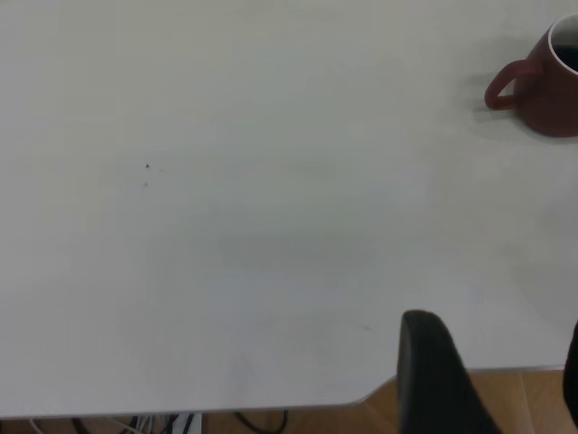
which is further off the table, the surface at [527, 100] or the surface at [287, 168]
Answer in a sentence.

The surface at [527, 100] is higher.

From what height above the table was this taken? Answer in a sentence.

It's 18 in up.

